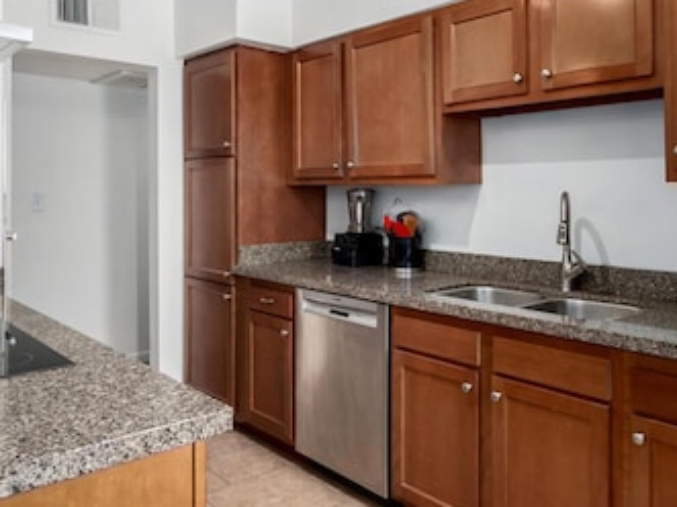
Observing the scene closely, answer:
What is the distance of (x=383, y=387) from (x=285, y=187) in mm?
1425

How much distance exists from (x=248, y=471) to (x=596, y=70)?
2.27m

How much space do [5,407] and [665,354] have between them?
4.92 ft

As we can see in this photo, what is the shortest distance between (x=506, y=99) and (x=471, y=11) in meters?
0.41

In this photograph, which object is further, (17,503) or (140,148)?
(140,148)

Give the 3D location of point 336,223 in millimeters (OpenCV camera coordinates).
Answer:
(-7, -183, 3609)

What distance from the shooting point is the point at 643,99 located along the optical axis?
2105 millimetres

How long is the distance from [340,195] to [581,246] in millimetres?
1518

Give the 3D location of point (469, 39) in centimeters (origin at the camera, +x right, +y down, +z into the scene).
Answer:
(53, -87, 242)

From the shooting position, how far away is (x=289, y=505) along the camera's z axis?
2635 millimetres

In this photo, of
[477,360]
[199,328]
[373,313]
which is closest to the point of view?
[477,360]

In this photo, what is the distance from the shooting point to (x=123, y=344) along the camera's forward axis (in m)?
4.71

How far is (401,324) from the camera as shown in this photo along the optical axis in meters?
2.37

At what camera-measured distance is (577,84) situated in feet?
6.78

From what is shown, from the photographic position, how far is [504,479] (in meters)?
2.07

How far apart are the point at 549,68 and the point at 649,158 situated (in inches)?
19.4

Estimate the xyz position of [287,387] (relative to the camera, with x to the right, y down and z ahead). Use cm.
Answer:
(-23, 62, 299)

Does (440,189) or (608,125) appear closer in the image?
(608,125)

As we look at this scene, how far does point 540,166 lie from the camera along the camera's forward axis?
2537 mm

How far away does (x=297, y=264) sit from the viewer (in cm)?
334

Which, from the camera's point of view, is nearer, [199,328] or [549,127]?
[549,127]

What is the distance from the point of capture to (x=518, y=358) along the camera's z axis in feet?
6.48

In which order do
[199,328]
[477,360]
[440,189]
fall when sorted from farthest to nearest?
[199,328]
[440,189]
[477,360]
